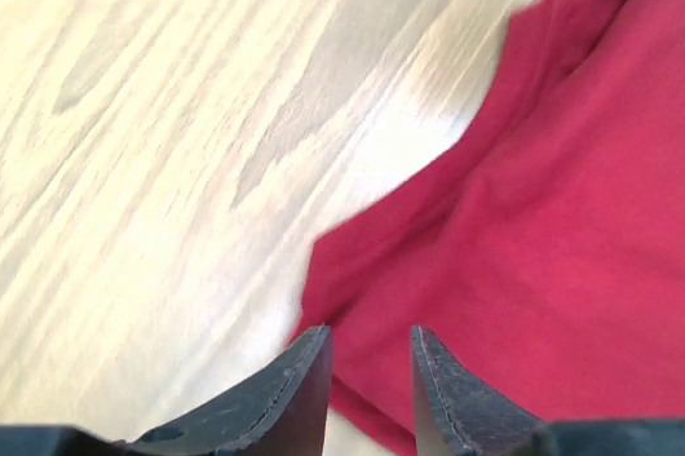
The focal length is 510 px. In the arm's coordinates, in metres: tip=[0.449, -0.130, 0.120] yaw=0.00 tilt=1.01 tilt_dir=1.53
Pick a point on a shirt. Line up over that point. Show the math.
Shirt: pixel (593, 222)
Where the gripper would land: (366, 337)
Error right in the image ≈ 0.115 m
Error up in the image ≈ 0.056 m
Image right, in the arm's axes = (cos(yaw), sin(yaw)) = (cos(0.00), sin(0.00)) = (1.000, 0.000)
Image up, in the arm's axes = (-sin(yaw), cos(yaw)) = (0.000, 1.000)
Move = error right · image right + error up · image up = 0.115 · (1.000, 0.000) + 0.056 · (0.000, 1.000) = (0.115, 0.056) m
Goal = tip + move = (0.449, -0.130) + (0.115, 0.056) = (0.564, -0.074) m
Length of the move = √(0.115² + 0.056²) = 0.128 m
Already lined up (within 0.02 m)? 0.128 ≥ 0.02, so no
